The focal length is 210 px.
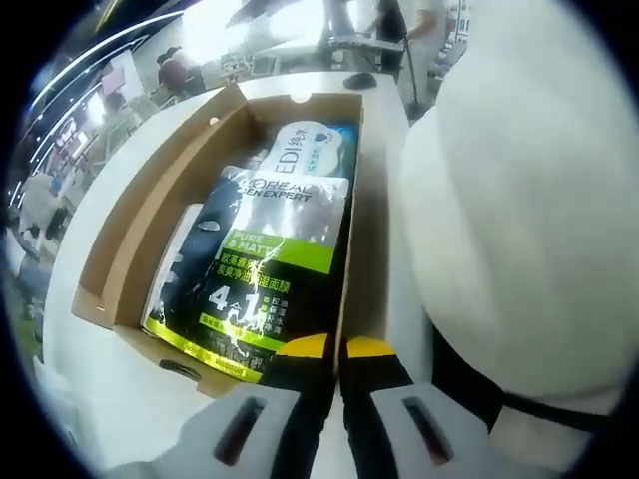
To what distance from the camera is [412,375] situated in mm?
138

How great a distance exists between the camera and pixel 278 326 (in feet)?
0.361

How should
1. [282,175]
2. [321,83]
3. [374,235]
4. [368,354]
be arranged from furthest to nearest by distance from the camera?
[321,83]
[374,235]
[282,175]
[368,354]

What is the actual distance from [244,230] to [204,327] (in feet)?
0.237

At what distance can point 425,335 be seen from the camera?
15.4 cm

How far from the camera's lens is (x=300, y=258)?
0.429 feet

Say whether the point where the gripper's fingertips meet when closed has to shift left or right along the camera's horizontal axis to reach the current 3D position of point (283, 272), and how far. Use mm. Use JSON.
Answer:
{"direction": "left", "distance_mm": 26}

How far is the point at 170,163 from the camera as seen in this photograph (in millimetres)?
150

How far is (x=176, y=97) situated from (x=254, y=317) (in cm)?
348.5

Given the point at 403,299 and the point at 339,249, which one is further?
the point at 403,299

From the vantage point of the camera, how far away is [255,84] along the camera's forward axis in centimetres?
53.5

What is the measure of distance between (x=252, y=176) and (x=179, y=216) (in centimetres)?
7.4

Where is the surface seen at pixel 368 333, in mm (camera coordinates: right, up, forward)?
(32, -74, 160)

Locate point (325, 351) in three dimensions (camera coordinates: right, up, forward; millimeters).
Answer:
(-2, -51, 91)

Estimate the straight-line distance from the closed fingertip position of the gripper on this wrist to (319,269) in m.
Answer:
0.035

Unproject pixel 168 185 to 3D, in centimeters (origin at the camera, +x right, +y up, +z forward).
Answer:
(-13.8, 5.0, 13.7)

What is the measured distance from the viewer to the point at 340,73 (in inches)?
20.79

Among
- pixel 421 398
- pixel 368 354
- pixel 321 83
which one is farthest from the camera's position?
pixel 321 83

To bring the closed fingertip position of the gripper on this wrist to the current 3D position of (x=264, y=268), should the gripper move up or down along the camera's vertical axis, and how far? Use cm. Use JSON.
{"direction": "up", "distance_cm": 3.5}

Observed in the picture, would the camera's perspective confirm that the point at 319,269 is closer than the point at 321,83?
Yes

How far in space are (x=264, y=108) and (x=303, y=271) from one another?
229 mm

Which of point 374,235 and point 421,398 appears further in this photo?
point 374,235

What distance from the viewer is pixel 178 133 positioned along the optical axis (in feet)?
0.506

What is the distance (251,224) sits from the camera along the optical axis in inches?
5.62

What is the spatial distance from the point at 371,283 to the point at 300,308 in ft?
0.279

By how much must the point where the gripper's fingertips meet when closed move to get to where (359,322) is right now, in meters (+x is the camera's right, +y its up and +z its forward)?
(0.028, -0.015, 0.041)

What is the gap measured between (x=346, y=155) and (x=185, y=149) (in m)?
0.166
